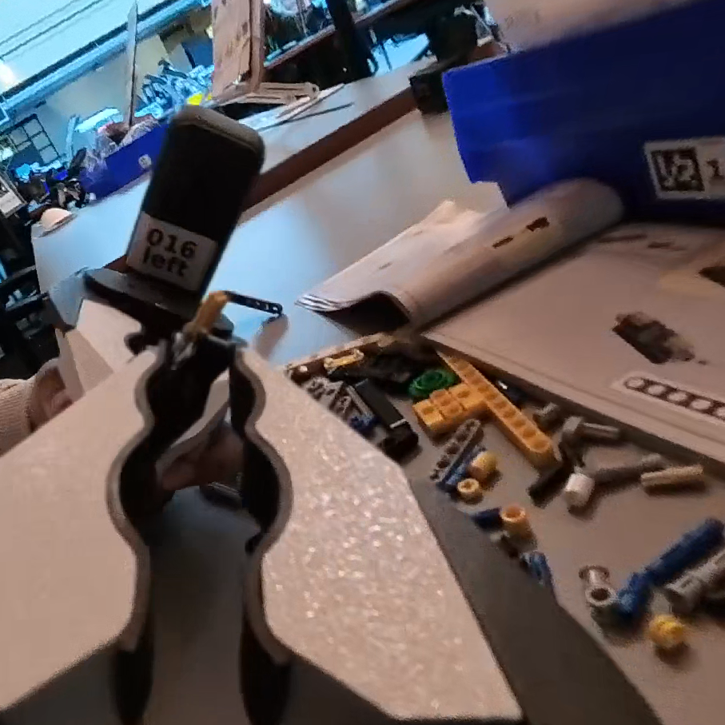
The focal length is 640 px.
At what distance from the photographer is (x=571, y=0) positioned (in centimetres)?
34.3

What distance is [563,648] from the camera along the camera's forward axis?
0.249 ft

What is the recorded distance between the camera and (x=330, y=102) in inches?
52.01

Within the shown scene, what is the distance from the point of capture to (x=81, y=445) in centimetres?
9.1

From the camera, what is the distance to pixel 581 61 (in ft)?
1.156

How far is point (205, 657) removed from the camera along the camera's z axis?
0.715 feet

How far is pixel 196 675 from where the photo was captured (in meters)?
0.212

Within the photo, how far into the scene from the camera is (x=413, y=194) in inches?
24.59
